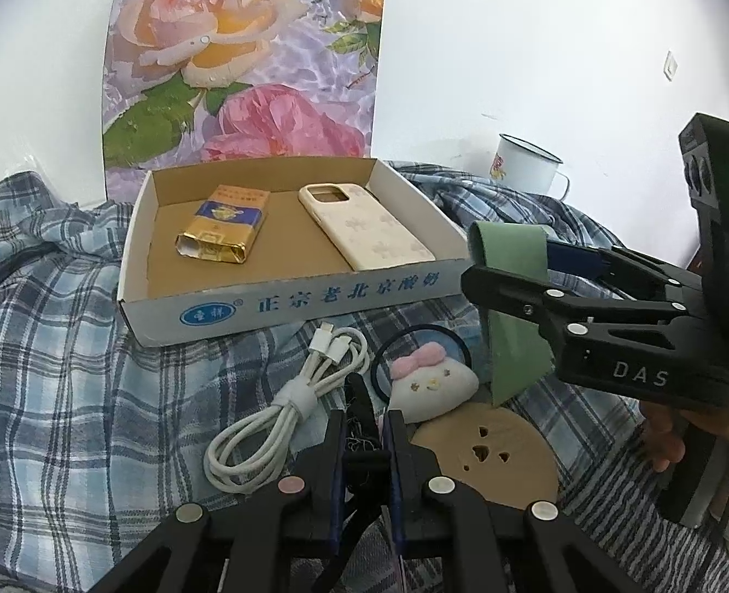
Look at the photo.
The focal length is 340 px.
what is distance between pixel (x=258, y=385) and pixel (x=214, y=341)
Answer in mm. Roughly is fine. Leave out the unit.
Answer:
44
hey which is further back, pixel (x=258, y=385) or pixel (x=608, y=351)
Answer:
pixel (x=258, y=385)
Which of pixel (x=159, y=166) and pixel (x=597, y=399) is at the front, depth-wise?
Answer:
pixel (x=597, y=399)
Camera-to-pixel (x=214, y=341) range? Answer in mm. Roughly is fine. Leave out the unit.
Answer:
182
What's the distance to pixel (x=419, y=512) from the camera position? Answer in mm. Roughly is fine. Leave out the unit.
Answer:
66
